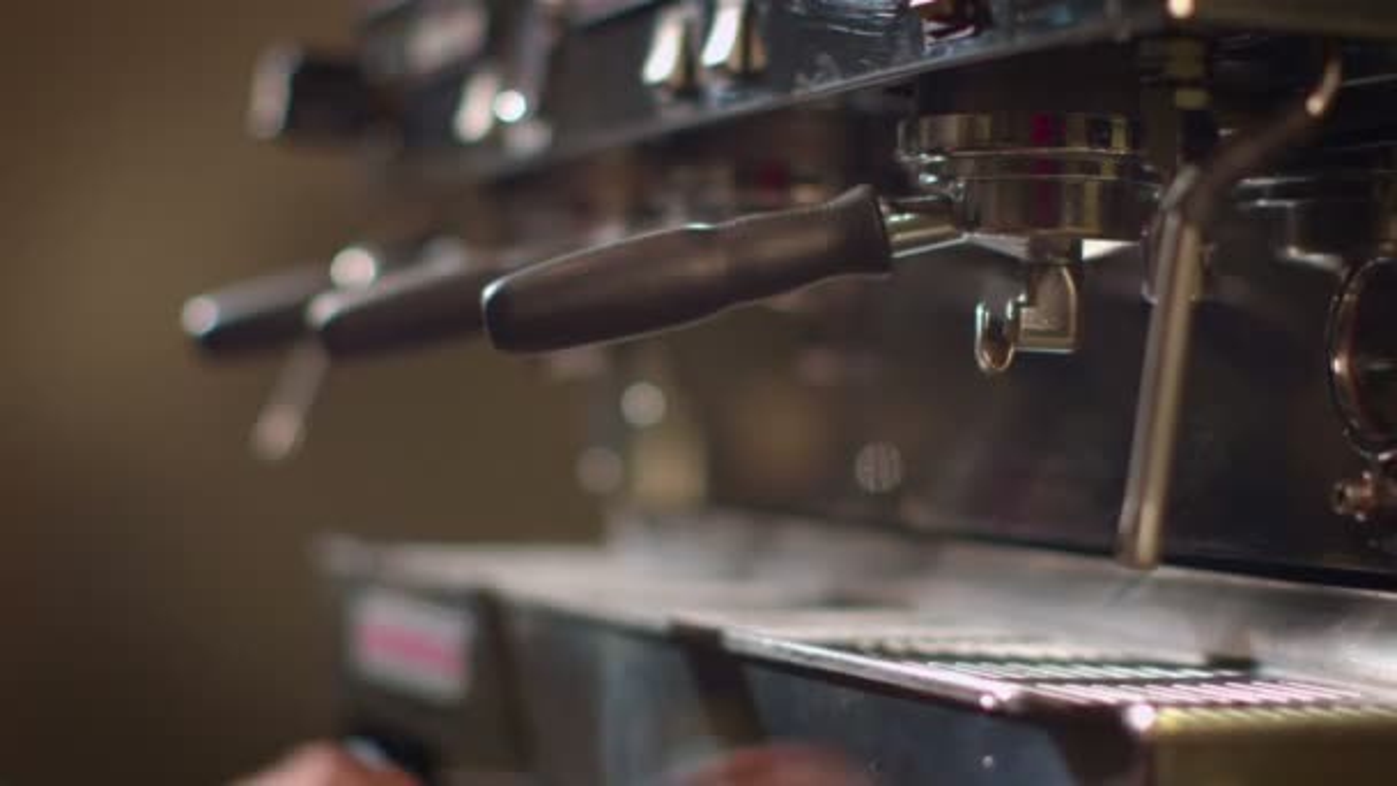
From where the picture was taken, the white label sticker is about 51.1 inches away.
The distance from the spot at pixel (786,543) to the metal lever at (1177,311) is 21.0 inches.
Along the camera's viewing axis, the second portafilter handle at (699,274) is 34.7 inches out.
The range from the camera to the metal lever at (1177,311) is 31.9 inches.
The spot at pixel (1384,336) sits 36.4 inches from the camera.
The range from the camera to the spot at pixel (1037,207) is 35.1 inches.
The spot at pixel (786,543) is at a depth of 52.4 inches.
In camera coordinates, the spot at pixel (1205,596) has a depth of 39.3 inches.
